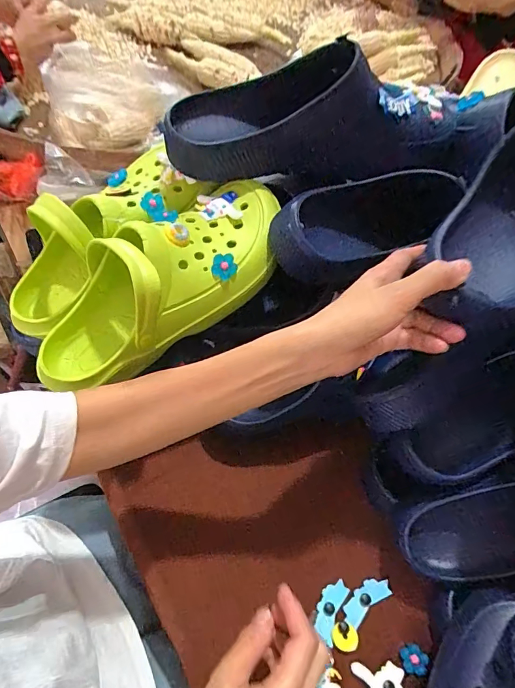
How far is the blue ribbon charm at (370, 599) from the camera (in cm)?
42.8
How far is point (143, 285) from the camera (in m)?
0.341
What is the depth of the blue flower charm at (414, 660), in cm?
40.0
